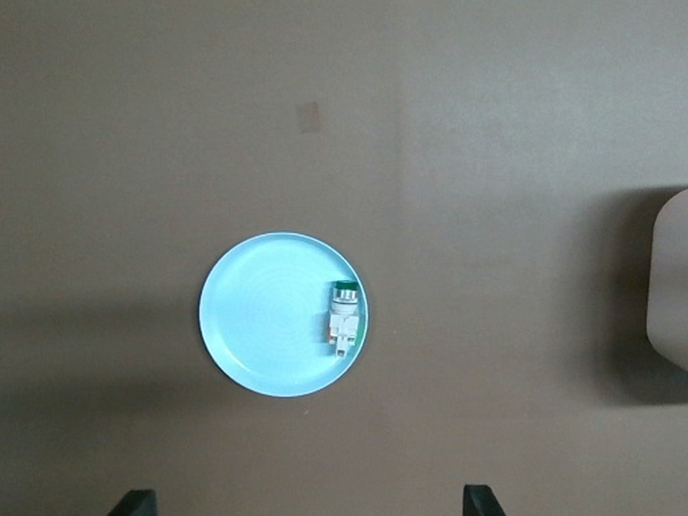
What's the vertical misalignment between the gripper heading and the blue plate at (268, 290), seen in the wrist cam in centimeters?

4.0 centimetres up.

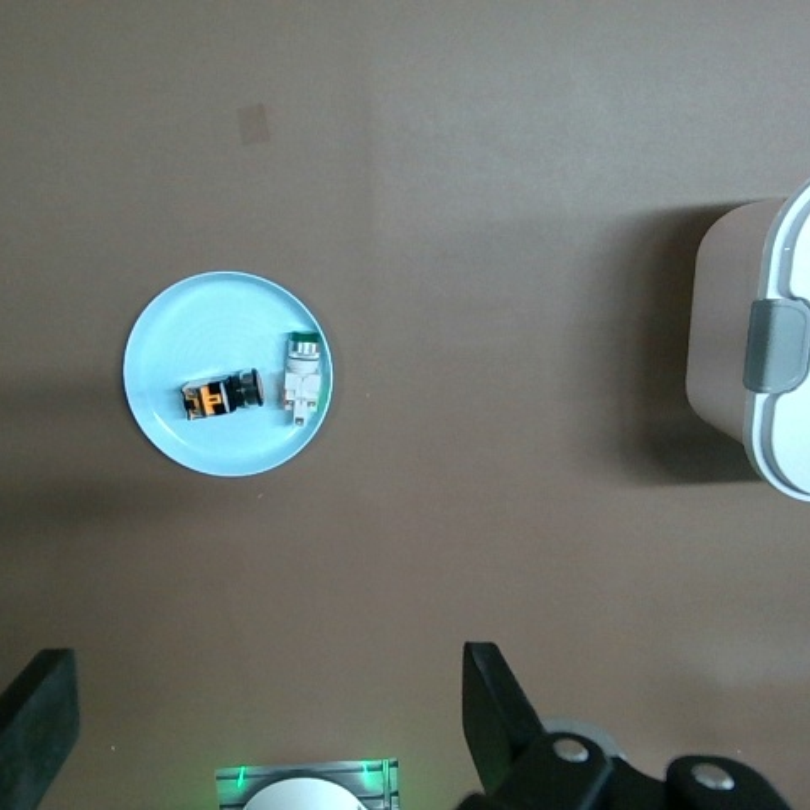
What's the vertical misalignment between the gripper heading and the light blue plate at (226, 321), seen in the wrist cam in centimeters?

10.6 centimetres up.

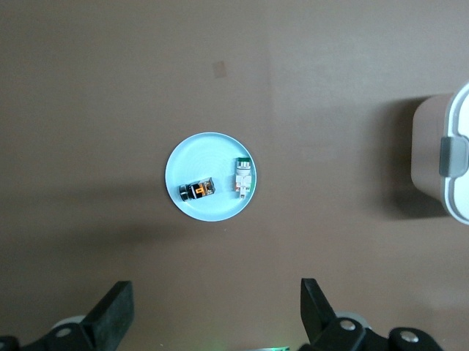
What's the vertical misalignment between the gripper heading and the blue plate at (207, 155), seen in the wrist cam in centimeters?

7.3 centimetres up.

